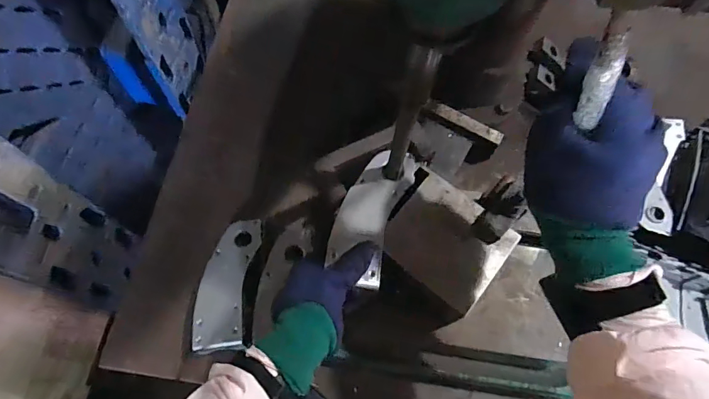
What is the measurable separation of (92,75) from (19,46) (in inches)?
6.91

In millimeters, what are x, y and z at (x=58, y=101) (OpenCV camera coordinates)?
(-523, -173, 754)

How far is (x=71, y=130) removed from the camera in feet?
2.642

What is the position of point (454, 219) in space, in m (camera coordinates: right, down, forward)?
(0.115, 0.023, 0.492)

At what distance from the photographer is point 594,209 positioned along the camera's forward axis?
0.980 ft

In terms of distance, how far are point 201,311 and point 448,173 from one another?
37.2 centimetres

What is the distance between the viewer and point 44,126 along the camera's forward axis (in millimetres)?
744

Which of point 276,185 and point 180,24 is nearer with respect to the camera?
point 276,185

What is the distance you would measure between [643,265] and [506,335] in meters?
0.260

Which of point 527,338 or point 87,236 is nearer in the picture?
point 527,338

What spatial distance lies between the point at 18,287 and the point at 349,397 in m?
0.658

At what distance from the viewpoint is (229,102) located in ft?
2.244

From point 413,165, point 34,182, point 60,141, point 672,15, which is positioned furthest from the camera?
point 60,141

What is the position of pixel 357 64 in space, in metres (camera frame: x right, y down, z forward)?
(0.005, -0.198, 0.626)

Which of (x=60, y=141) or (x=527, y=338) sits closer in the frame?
(x=527, y=338)

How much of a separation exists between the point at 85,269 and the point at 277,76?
0.479 meters

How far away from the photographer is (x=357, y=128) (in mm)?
642

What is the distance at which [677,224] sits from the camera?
0.615m

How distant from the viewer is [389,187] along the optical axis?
505 mm

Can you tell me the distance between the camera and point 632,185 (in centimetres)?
28.8

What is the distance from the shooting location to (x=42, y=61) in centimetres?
69.4

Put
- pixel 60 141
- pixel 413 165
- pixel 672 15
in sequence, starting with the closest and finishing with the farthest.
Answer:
pixel 413 165, pixel 672 15, pixel 60 141

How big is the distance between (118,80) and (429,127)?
2.294 feet
